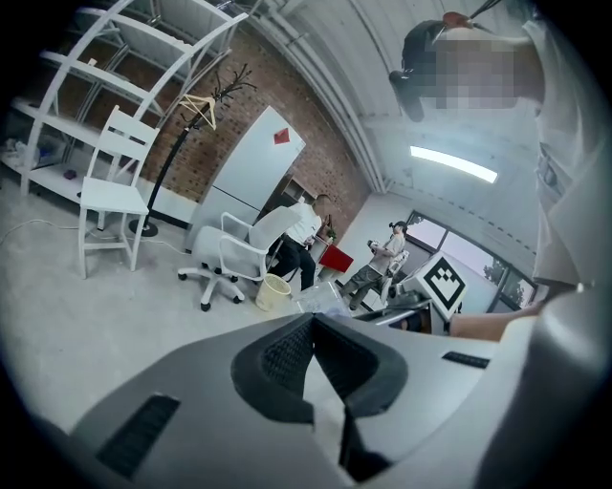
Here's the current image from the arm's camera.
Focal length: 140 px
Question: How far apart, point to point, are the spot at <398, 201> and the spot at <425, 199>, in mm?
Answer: About 641 mm apart.

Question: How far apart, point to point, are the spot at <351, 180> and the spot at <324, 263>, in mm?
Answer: About 1828 mm apart.

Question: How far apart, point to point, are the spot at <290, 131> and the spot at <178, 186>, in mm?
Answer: About 1335 mm apart.

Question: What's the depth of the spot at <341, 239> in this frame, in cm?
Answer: About 371.1 cm.

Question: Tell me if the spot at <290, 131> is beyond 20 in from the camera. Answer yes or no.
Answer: yes

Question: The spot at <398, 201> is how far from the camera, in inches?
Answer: Estimated at 123.5 in.

